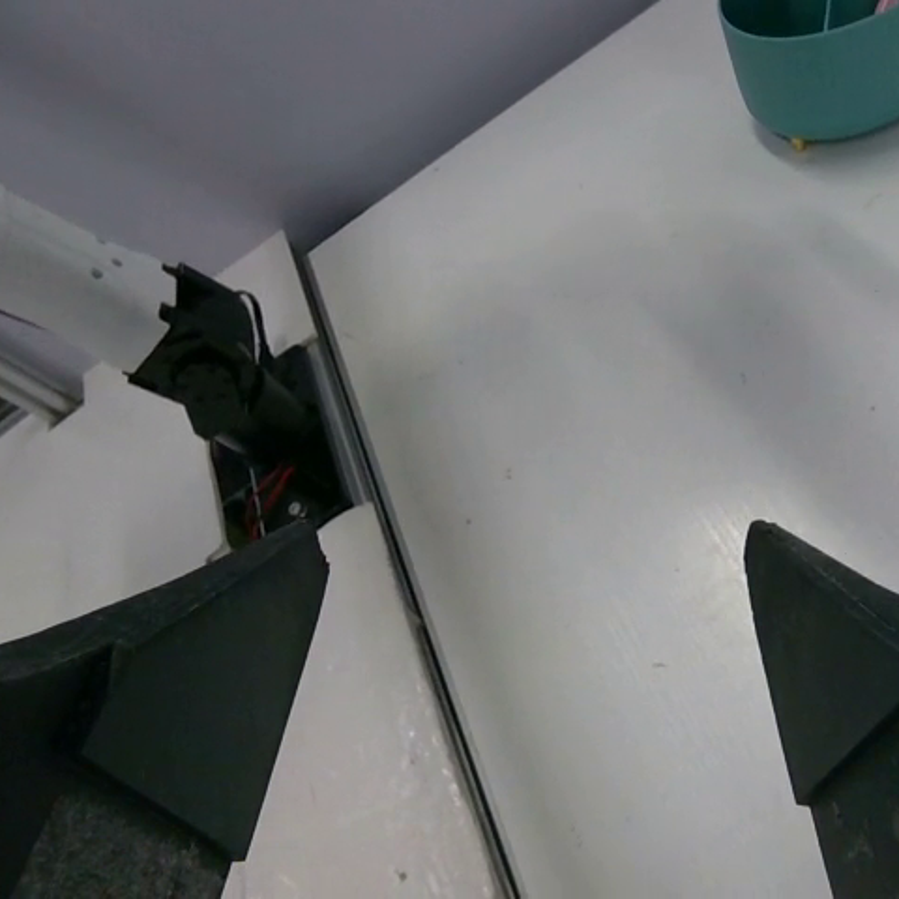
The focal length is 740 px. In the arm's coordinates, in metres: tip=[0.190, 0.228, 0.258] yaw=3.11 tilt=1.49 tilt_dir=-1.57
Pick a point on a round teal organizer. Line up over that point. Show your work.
Round teal organizer: at (830, 70)
Spot straight below the gripper: (762, 770)
Gap right in the image ≈ 0.116 m
Gap up in the image ≈ 0.376 m
Image right, in the arm's axes = (cos(yaw), sin(yaw)) = (cos(3.11), sin(3.11)) = (-1.000, 0.032)
Image up, in the arm's axes = (-sin(yaw), cos(yaw)) = (-0.032, -1.000)
Move = gap right × image right + gap up × image up = 0.116 × (-1.000, 0.032) + 0.376 × (-0.032, -1.000) = (-0.128, -0.372) m
New position = tip + move = (0.190, 0.228) + (-0.128, -0.372) = (0.062, -0.144) m
Length of the move = √((-0.128)² + (-0.372)²) = 0.393 m
Lined up already (within 0.02 m)? 0.393 ≥ 0.02, so no
